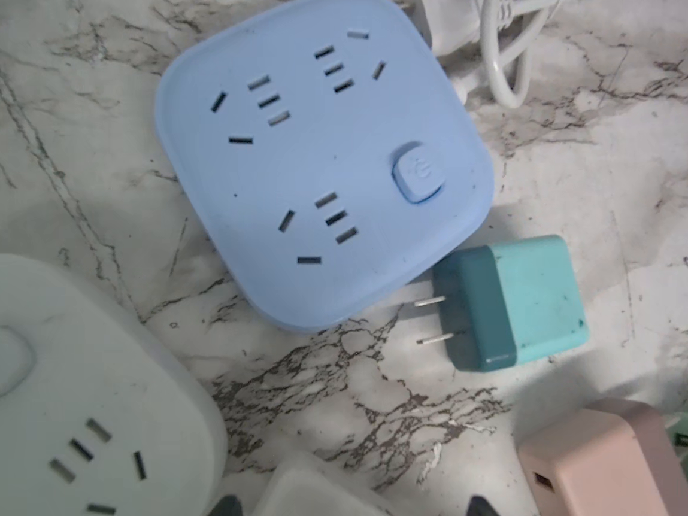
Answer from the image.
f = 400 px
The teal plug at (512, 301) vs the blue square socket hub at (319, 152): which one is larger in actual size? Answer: the blue square socket hub
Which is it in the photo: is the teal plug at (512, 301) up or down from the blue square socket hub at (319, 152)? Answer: down
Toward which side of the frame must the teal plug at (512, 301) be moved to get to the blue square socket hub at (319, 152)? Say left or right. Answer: left
